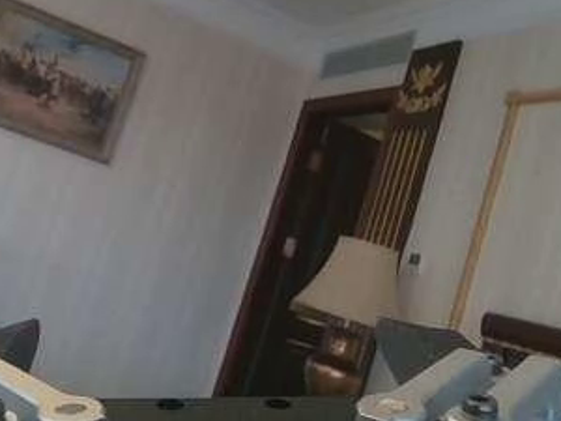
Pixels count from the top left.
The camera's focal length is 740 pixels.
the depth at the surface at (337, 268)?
The surface at (337, 268) sits about 277.1 centimetres away.
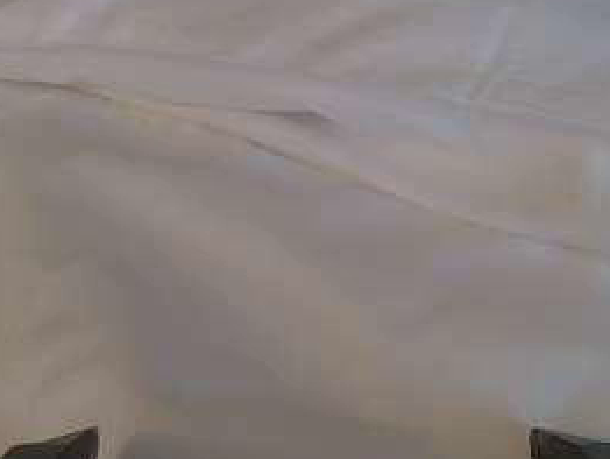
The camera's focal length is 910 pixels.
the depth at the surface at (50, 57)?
The surface at (50, 57) sits about 42.6 centimetres away.
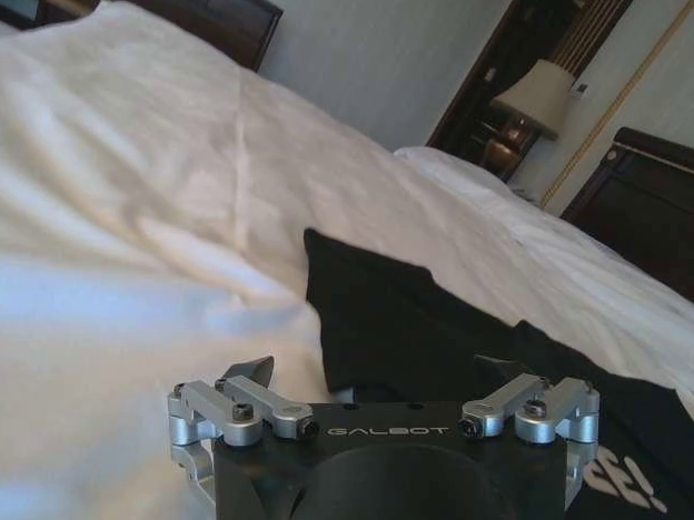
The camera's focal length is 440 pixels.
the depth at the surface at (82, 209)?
The surface at (82, 209) sits about 27.3 centimetres away.
